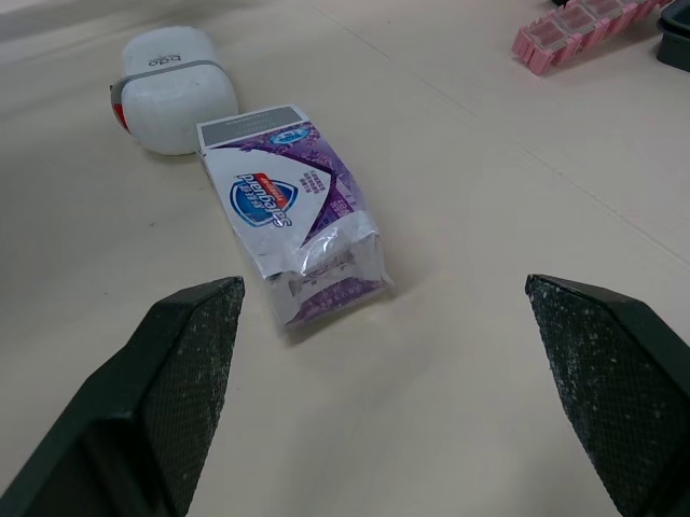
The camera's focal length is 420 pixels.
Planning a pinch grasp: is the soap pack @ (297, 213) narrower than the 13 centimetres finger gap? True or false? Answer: True.
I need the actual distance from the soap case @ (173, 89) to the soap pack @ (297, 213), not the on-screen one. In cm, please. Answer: 12.2 centimetres.
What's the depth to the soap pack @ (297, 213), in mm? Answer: 180 millimetres.
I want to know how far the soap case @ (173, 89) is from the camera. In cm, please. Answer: 23.6 centimetres.
